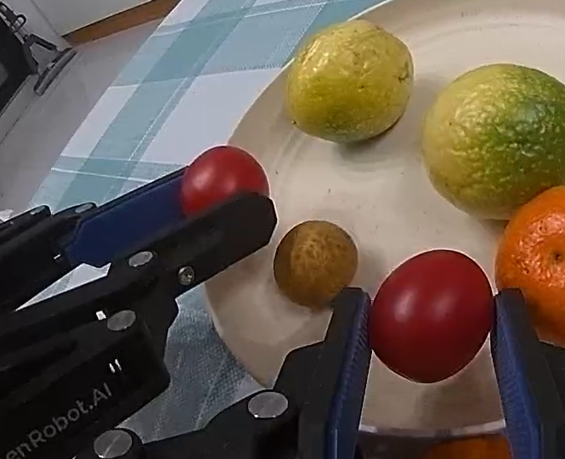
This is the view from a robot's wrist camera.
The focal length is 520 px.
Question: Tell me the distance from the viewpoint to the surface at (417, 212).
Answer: Looks like 183 mm.

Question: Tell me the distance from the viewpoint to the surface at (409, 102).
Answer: Looks like 213 mm.

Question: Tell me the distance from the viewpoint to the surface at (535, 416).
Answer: Looks like 71 mm.

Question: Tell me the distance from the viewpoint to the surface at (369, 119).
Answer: Looks like 191 mm.

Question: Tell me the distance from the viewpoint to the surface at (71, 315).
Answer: Looks like 119 mm.

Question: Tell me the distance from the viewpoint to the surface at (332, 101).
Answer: Looks like 187 mm.

